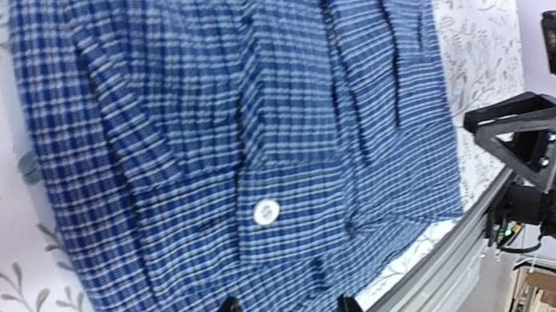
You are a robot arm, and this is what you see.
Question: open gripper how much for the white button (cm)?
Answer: Around 1.3 centimetres, I'd say.

